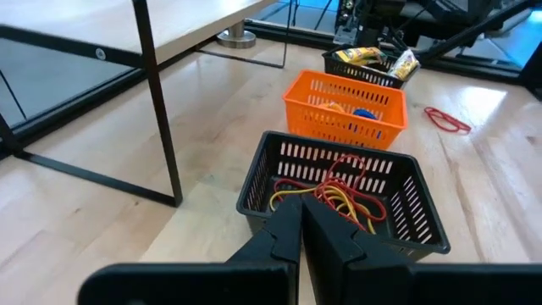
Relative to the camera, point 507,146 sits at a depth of 421 mm.
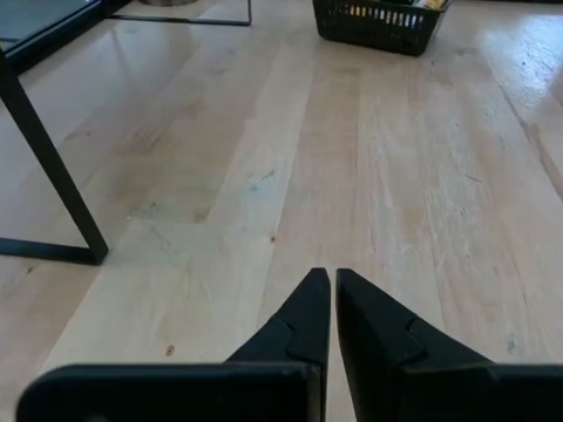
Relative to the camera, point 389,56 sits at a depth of 444 mm.
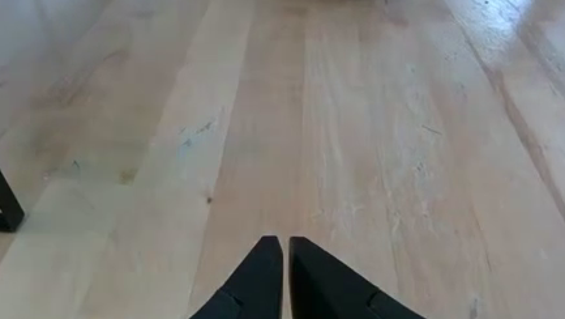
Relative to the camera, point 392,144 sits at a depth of 283 mm.
